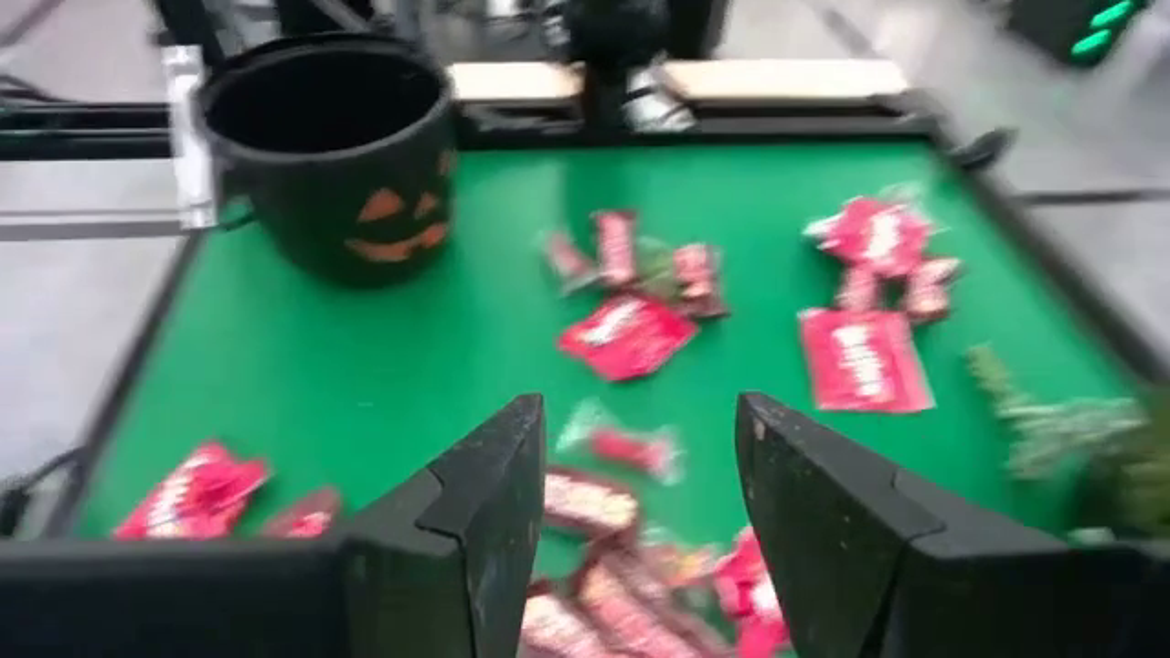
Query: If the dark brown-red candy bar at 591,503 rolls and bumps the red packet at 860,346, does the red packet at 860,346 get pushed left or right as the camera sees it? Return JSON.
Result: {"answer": "right"}
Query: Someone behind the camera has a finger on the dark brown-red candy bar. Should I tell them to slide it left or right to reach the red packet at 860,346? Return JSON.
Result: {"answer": "right"}
